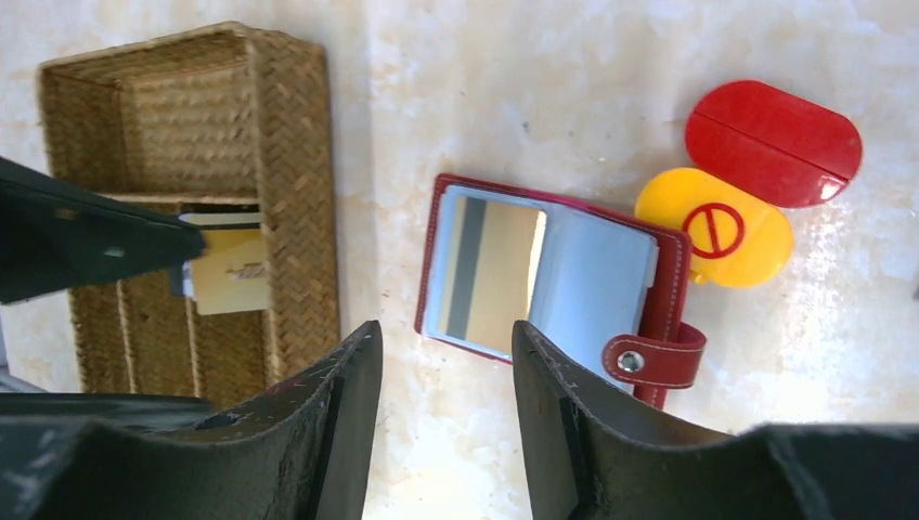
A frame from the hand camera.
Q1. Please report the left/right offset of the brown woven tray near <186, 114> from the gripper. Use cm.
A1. left by 22.0

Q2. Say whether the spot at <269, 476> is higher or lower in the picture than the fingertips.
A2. lower

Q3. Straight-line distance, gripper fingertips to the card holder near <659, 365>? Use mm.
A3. 95

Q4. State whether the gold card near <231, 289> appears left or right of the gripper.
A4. left

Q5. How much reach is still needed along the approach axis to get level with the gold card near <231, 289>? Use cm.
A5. 10.2

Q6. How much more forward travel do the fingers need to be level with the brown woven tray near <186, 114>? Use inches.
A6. 10.3

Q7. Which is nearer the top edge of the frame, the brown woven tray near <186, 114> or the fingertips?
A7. the brown woven tray near <186, 114>

